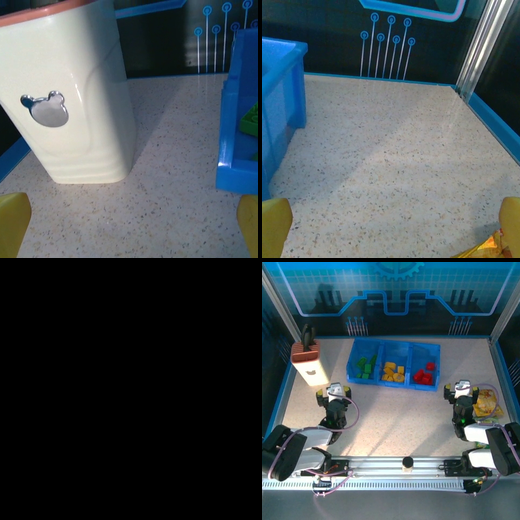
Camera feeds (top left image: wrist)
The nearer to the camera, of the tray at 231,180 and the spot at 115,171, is the tray at 231,180.
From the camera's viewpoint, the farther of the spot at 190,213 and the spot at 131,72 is the spot at 131,72.
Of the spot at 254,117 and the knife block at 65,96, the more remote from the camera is the spot at 254,117.
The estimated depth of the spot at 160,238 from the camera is two hundred two millimetres.
